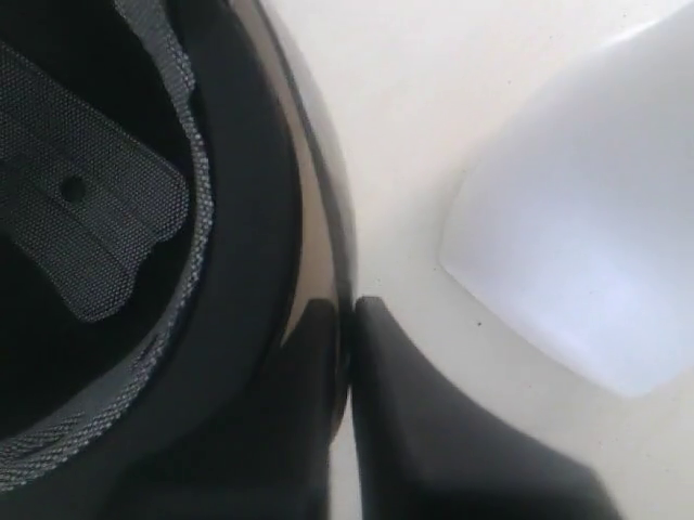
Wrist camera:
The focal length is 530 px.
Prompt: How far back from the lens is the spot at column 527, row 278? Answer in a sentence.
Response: The camera is 28.3 cm from the spot at column 527, row 278.

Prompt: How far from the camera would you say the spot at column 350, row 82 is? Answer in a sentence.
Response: It's 32.4 cm away.

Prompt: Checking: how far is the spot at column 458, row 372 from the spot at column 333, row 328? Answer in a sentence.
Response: It comes to 19.6 cm.

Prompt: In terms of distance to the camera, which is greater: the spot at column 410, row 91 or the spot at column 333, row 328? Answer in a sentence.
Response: The farther one is the spot at column 410, row 91.

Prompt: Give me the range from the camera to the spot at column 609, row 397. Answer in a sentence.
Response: Its depth is about 28.8 cm.

